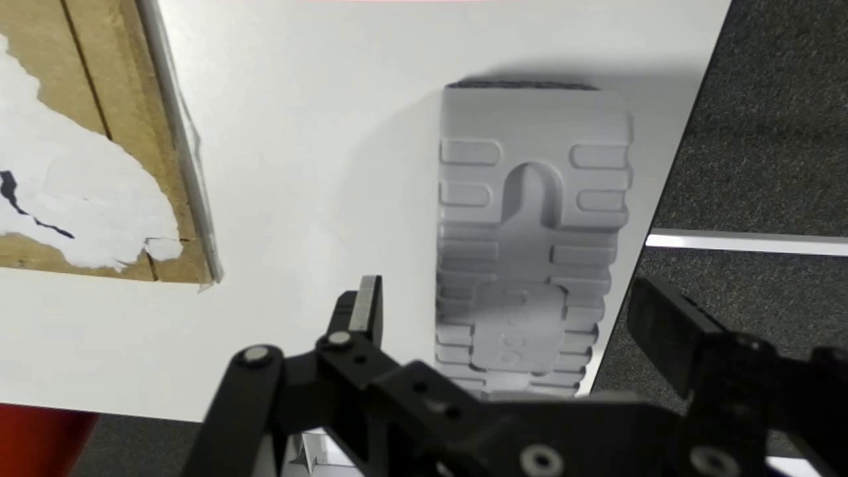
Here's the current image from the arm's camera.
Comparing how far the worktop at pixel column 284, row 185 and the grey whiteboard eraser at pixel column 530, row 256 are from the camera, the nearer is the grey whiteboard eraser.
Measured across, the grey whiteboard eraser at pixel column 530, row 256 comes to 52 mm.
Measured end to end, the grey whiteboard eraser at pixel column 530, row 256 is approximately 107 mm.
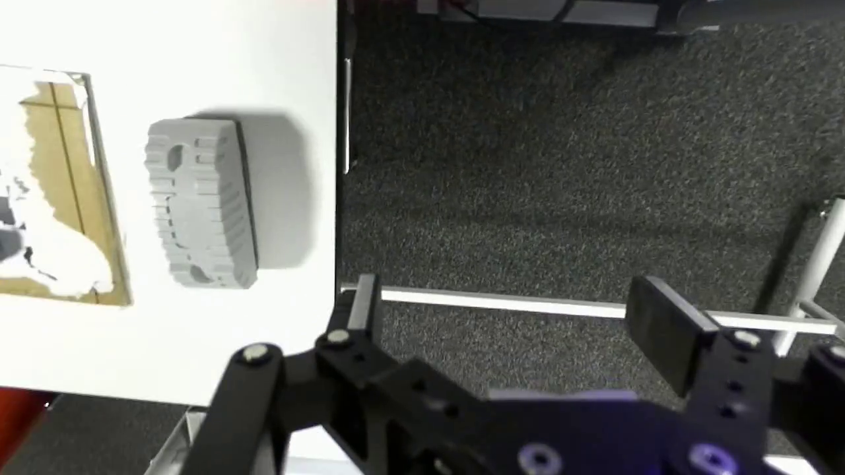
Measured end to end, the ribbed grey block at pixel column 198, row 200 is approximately 126 mm.
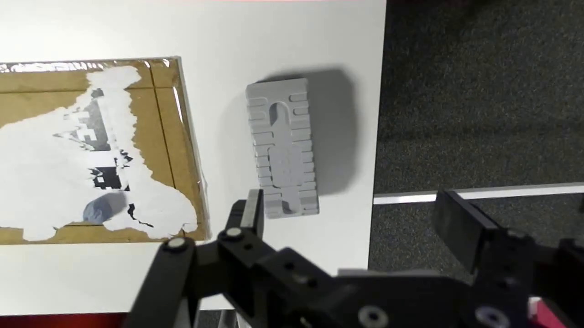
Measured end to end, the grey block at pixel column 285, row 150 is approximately 123 mm.
